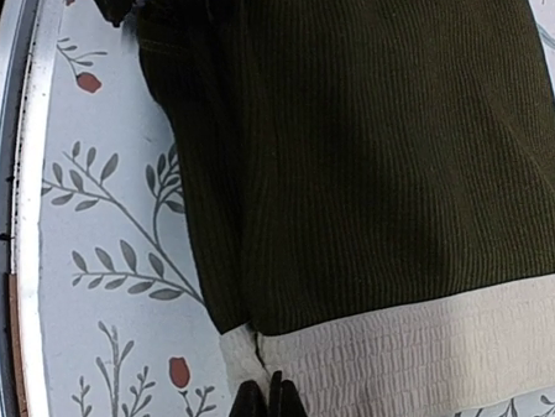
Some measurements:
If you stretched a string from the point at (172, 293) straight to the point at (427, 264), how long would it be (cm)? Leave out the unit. 7.1
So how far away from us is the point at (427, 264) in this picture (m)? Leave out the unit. 0.115
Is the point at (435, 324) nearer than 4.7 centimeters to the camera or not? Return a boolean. False
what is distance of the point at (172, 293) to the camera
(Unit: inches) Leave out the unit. 4.3
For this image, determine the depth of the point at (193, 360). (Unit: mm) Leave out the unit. 106
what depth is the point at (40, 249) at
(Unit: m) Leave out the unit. 0.102
